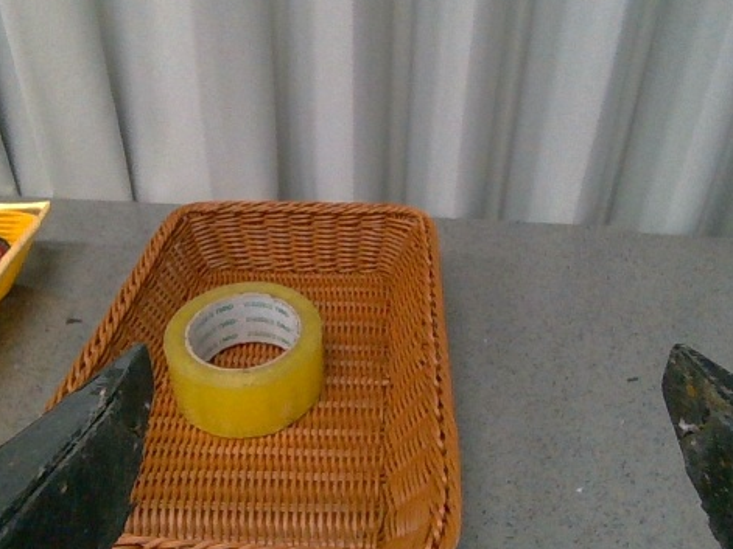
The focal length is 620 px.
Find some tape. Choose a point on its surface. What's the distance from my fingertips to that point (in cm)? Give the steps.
Where the fingertips would meet: pixel (393, 359), depth ≈ 10.0 cm
Tape: pixel (235, 403), depth ≈ 40.1 cm
Ahead = object depth − fingertip depth = 40.1 − 10.0 = 30.1 cm
Right of the fingertips ≈ -7.8 cm
Down from the fingertips ≈ 9.6 cm
Total distance = √(ahead² + right² + down²) = √(30.1² + (-7.8)² + 9.6²) = 32.5 cm
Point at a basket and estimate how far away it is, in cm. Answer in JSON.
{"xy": [346, 496], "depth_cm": 38.3}
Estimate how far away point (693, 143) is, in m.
0.63
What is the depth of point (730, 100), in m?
0.61
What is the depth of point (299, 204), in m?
0.59
